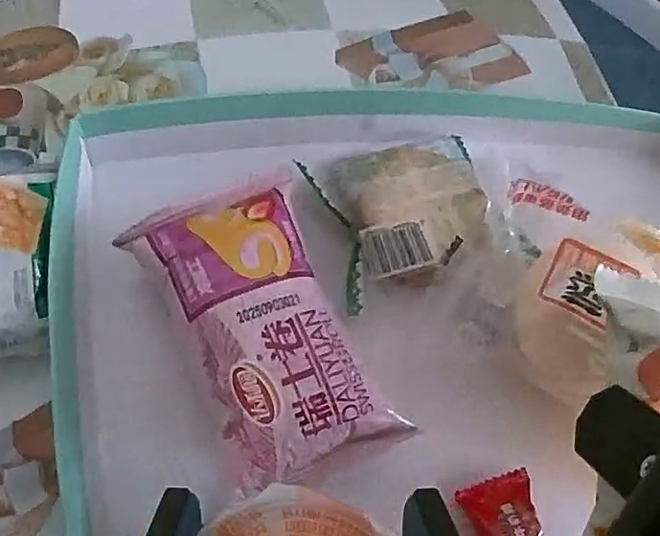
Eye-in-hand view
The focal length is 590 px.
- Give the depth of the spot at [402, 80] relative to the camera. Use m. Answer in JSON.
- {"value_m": 0.273}
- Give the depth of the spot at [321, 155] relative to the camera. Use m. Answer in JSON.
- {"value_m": 0.242}
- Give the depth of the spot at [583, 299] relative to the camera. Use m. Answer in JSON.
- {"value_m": 0.176}
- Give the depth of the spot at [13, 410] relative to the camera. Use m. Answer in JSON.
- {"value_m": 0.180}
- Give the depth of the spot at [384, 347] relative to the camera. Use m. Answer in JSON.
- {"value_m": 0.211}
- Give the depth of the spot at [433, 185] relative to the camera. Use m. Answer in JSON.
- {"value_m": 0.218}
